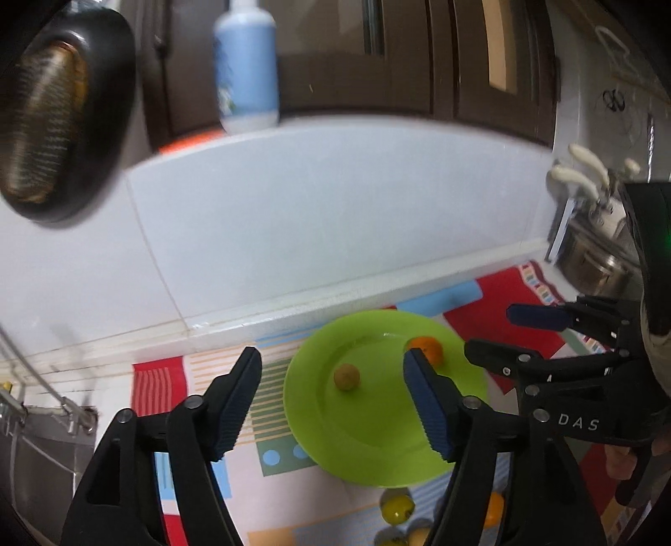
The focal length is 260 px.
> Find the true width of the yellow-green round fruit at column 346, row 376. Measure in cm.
2.8 centimeters wide.
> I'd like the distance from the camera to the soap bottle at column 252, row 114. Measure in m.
Close to 0.186 meters.
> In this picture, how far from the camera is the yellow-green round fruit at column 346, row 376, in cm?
Around 25.2 centimeters.
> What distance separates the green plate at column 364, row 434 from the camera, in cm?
Around 22.0 centimeters.
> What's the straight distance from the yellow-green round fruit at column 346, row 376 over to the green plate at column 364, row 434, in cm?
Best guess: 6.4 centimeters.
